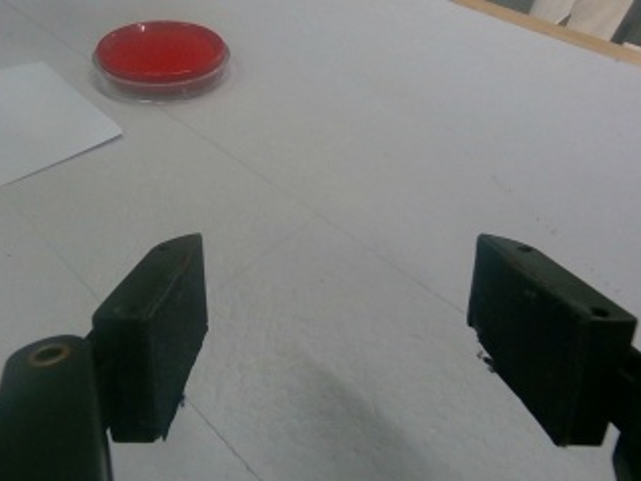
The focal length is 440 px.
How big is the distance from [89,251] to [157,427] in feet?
0.398

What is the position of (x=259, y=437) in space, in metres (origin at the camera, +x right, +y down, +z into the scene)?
(-0.018, 0.058, 0.128)

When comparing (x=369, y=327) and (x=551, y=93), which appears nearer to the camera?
(x=369, y=327)

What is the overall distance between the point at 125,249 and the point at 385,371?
11.0 cm

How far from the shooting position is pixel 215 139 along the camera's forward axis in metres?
0.225

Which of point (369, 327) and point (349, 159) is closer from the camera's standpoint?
point (369, 327)

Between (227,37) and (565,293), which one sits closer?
(565,293)

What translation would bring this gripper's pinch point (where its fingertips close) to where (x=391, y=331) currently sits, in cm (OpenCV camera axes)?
(2.2, 2.6, 4.5)

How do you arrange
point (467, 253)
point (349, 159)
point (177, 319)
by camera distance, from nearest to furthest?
point (177, 319) → point (467, 253) → point (349, 159)

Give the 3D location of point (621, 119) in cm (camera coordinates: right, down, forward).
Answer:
(18.7, -7.6, 27.8)

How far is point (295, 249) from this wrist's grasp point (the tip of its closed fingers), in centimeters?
6.8

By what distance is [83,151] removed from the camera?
8.19 inches

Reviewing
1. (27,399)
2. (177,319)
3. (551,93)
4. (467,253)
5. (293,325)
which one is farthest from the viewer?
(551,93)

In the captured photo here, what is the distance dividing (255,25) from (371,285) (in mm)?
248

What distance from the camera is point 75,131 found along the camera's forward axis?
218 millimetres

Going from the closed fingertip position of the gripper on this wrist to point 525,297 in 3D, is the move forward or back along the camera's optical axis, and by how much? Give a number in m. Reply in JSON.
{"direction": "back", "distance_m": 0.033}

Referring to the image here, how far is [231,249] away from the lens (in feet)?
0.577

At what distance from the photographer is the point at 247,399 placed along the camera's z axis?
0.135 meters

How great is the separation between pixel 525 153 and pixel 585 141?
0.044 meters

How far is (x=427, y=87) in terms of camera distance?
0.933 feet

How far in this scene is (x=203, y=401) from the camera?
5.25 inches

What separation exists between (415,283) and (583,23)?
2.569 metres

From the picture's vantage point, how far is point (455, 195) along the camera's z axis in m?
0.214

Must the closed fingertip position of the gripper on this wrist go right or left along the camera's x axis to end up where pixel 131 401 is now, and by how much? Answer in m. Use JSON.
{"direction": "left", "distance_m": 0.033}

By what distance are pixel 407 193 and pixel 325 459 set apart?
127 millimetres

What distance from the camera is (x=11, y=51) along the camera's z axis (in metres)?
0.266

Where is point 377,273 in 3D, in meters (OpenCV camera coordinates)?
(0.022, 0.013, 0.175)
